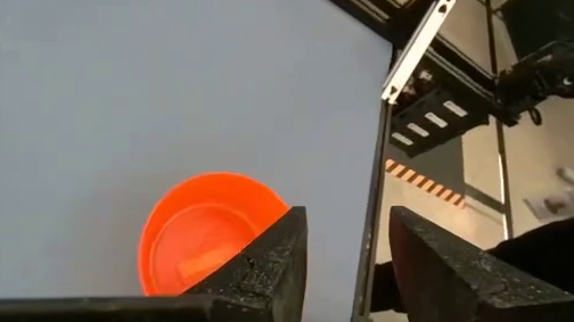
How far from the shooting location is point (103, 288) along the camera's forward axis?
0.24m

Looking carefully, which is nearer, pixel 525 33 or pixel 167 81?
pixel 167 81

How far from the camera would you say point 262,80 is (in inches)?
16.00

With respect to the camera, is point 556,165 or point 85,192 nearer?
point 85,192

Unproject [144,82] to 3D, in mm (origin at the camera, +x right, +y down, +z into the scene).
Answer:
(-123, -68, 328)

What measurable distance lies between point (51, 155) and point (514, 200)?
7.707 ft

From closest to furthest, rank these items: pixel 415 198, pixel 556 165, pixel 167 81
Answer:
pixel 167 81 → pixel 415 198 → pixel 556 165

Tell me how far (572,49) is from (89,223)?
0.65m

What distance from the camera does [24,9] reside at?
0.29 meters

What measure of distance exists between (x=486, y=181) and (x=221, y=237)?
2134mm

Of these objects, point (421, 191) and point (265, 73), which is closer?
point (265, 73)

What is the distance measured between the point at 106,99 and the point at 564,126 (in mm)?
3429

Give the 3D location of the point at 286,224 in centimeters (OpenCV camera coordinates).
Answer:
(0.0, 1.6, 9.1)

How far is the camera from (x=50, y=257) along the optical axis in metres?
0.24

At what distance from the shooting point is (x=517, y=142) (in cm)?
232.0

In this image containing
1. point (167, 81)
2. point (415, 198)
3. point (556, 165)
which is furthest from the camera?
point (556, 165)

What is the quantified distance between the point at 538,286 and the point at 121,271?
0.25 meters

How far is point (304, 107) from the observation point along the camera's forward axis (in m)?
0.42

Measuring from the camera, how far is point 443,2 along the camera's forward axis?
0.46 metres

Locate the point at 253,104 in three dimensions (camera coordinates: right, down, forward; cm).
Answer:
(-3.4, -5.9, 38.8)

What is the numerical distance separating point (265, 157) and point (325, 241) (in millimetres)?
102

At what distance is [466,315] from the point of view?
0.201 ft

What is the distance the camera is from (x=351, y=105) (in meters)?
0.46
